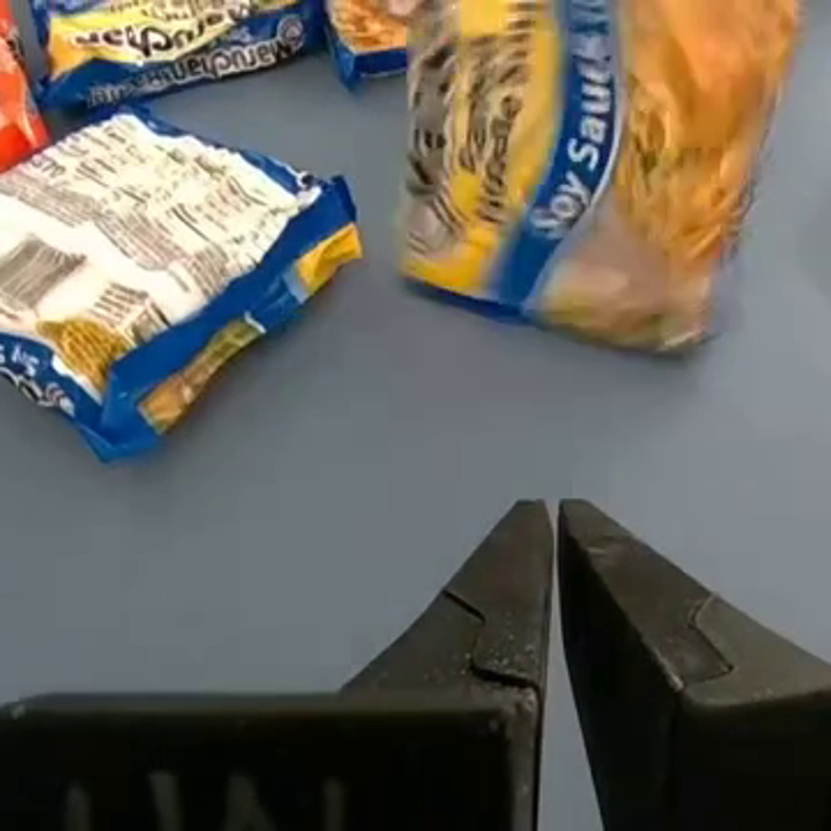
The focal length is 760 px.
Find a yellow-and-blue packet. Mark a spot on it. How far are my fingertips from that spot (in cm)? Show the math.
Where the fingertips would meet: pixel (568, 541), depth: about 10.9 cm
Yellow-and-blue packet: pixel (132, 47), depth: about 30.6 cm
Ahead = object depth - fingertip depth = 30.6 - 10.9 = 19.7 cm
Right of the fingertips: about -15.9 cm
Down from the fingertips: about -16.9 cm
Distance = sqrt(ahead^2 + right^2 + down^2) = sqrt(19.7^2 + (-15.9)^2 + (-16.9)^2) = 30.4 cm
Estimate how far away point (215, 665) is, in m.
0.175
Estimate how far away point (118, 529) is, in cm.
19.6
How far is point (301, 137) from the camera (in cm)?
30.0
